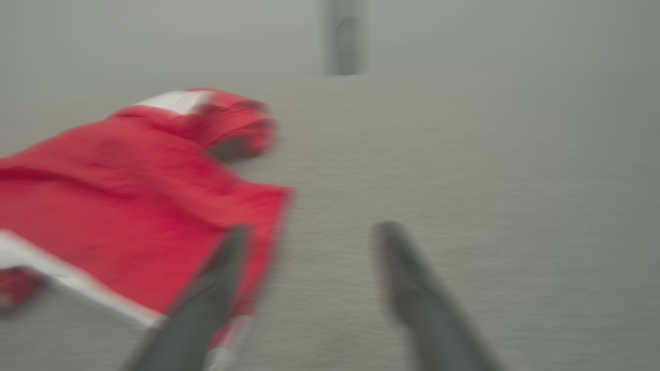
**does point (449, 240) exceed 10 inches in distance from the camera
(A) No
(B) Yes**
A

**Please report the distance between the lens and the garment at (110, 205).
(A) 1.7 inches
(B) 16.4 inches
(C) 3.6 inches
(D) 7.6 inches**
D

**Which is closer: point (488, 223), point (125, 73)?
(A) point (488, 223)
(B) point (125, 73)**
A

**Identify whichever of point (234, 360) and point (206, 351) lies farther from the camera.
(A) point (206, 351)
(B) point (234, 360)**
B

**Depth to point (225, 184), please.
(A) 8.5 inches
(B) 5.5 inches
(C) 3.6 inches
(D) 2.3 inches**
A

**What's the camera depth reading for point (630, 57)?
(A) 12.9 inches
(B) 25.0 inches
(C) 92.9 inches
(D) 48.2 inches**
B

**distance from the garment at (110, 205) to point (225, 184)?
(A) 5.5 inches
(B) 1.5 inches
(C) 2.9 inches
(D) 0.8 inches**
C

